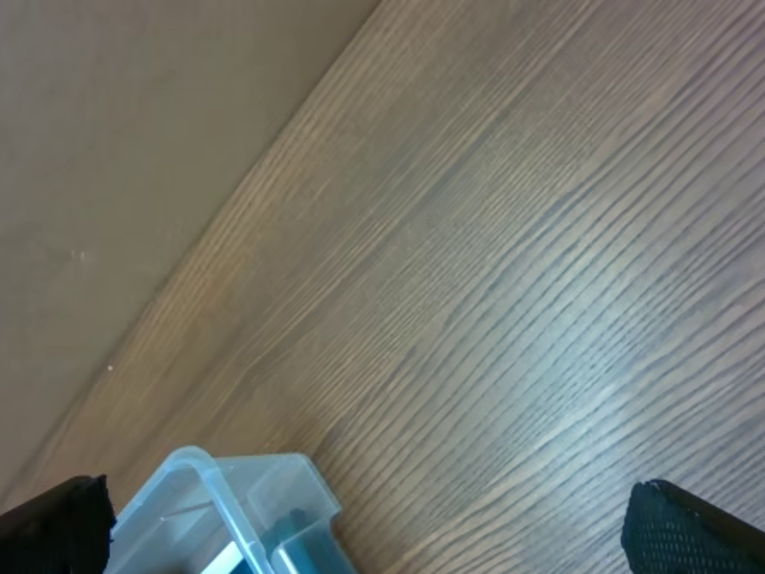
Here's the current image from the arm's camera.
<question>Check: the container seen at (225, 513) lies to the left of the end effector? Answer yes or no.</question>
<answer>Yes</answer>
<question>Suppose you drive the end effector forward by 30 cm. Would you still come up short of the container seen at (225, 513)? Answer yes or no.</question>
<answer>No</answer>
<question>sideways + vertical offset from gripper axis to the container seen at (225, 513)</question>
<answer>9.5 cm to the left and 20.7 cm down</answer>
